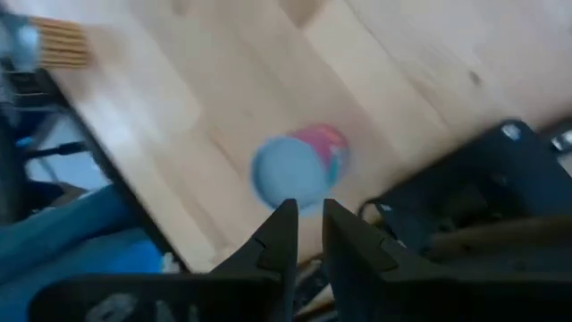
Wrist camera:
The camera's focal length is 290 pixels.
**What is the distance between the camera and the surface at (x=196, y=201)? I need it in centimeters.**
38.6 centimeters

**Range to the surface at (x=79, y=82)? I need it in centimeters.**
43.2 centimeters

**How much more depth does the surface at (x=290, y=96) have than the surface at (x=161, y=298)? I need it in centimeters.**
26.2 centimeters

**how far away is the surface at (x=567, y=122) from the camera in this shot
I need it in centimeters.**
20.5 centimeters

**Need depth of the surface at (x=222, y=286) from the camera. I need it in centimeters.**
3.3 centimeters

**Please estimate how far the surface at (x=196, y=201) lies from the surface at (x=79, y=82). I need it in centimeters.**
26.3 centimeters

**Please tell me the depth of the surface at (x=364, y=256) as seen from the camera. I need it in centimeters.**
6.7 centimeters

